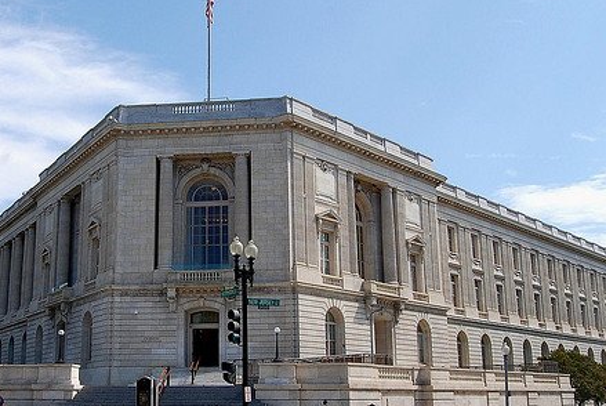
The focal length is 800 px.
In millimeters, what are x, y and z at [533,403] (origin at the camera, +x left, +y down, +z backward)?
(-14409, 12589, -50587)

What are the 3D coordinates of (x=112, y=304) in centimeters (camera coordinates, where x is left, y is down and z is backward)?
(1124, 599, -4630)

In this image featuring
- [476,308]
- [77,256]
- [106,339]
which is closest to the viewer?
[106,339]

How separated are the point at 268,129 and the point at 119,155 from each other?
9371mm

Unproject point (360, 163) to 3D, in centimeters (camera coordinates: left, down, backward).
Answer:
(-392, -267, -5443)

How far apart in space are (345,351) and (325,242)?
696 cm

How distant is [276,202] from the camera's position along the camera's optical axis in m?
47.8

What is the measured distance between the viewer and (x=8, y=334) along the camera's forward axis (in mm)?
69504

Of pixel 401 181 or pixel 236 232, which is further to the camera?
pixel 401 181

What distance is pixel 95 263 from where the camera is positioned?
168 ft

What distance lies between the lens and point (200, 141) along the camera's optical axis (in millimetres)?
48933

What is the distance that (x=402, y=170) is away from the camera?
192 ft

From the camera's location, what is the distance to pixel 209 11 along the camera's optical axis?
53.2m

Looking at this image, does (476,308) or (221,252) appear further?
(476,308)

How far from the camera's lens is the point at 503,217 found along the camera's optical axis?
79.7 m

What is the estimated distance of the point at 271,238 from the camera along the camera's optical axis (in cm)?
4726

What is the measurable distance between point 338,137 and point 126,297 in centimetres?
1701

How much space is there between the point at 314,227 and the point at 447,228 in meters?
25.2

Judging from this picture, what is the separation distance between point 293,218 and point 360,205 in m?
9.53

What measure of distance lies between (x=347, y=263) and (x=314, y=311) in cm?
550

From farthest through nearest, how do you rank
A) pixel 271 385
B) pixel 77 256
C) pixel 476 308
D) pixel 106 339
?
pixel 476 308 > pixel 77 256 > pixel 106 339 > pixel 271 385

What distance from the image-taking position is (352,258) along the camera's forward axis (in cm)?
5237

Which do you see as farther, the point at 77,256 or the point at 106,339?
the point at 77,256
